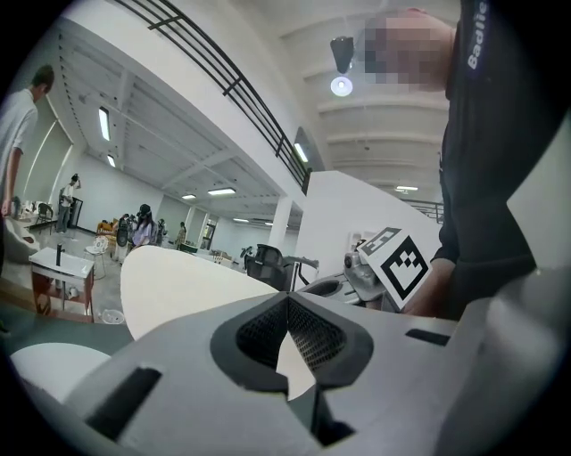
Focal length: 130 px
<question>what is distance of the spot at (172, 192) to the camera
Report lengths in feet.</question>
<answer>Roughly 16.5 feet from the viewpoint.</answer>
<question>need distance the spot at (167, 192) to the spot at (186, 191)
Report lengths in feet.</question>
<answer>About 4.3 feet apart.</answer>
<question>what is distance of the spot at (302, 118) to the camera
Report lengths in feet.</question>
<answer>11.1 feet, roughly.</answer>
<question>Find the distance between the spot at (172, 192) and the spot at (266, 140). Report lengths in feet.</question>
<answer>Straight line: 18.2 feet.</answer>
<question>Is the spot at (338, 186) nearer the camera than the spot at (186, 191), or is it the reverse?</question>
<answer>The spot at (338, 186) is closest.</answer>
